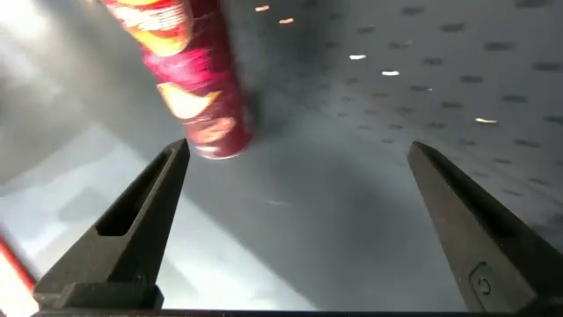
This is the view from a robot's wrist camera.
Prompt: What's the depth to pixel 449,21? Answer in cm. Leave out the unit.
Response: 16.2

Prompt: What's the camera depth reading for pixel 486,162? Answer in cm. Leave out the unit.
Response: 21.5

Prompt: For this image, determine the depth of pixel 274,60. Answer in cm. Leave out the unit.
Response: 30.1

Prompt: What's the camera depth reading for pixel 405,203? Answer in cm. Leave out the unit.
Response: 27.0

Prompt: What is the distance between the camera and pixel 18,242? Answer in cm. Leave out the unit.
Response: 26.5

